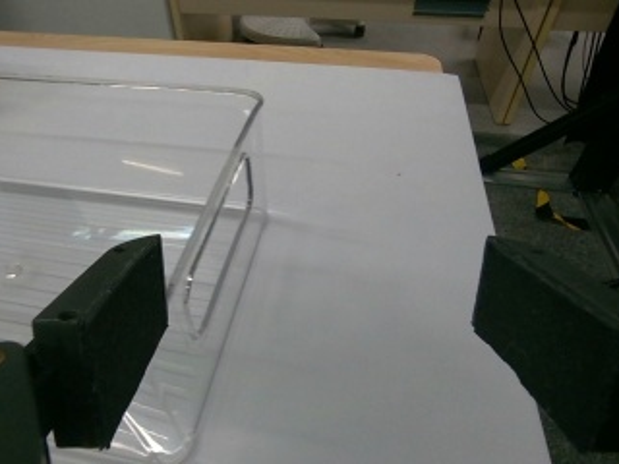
Does pixel (202, 64) lie farther from the camera than pixel (480, 140)? No
Verify: pixel (339, 285) has smaller depth from the camera than pixel (329, 202). Yes
how far away is pixel (329, 202) from pixel (480, 140)
Tell me briefly. I'd say 133.8cm.
How far back from the lens is pixel (103, 213)? Tell me briefly. Roughly 25.6cm from the viewpoint.
What's the as-the-crow-flies distance from pixel (449, 186) to pixel (289, 78)? Tell me briefly. It comes to 19.6cm.
Say the depth of pixel (449, 186). Tell me briefly. That's 28.2cm.
Tell me the distance from the camera to pixel (289, 78). Tell me briefly. The camera is 39.6cm from pixel (289, 78).
